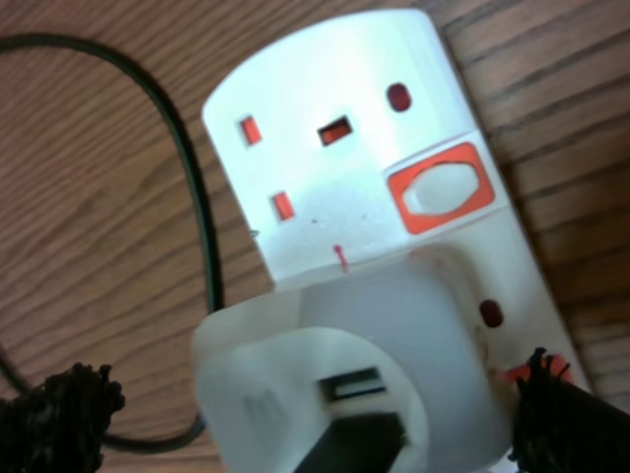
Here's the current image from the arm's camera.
**Question:** How far should the hand move laterally to line up with the white adapter seen at (334, 347)? Tell me briefly.
**Answer:** It comes to 3 mm right.

**Question:** In the wrist cam, what up/down offset separates the end effector's pointing axis from the socket seen at (347, 145)? Tell me briefly.
**Answer:** 48 mm up in the wrist view.

**Question:** In the approach direction, what's the distance between the fingertips and the socket seen at (347, 145)? Tell me briefly.
**Answer:** About 33 mm, forward only.

**Question:** How far from the tips of my gripper is the black plug seen at (361, 436)? Tell me briefly.
**Answer:** I estimate 23 mm.

**Question:** For alignment with the red-framed switch seen at (436, 189), how should the TCP move sideways and vertically in the tool frame? Reply in plain English.
**Answer:** Needs 28 mm right and 39 mm up to point at the red-framed switch seen at (436, 189).

**Question:** How big is the sideways gap from the hand to the socket seen at (347, 145), and which way? Tell me briefly.
**Answer:** My estimate is 7 mm right.

**Question:** With 10 mm more along my pointing direction, would I still be short of the red-framed switch seen at (436, 189)? (Y/N)
**Answer:** Y.

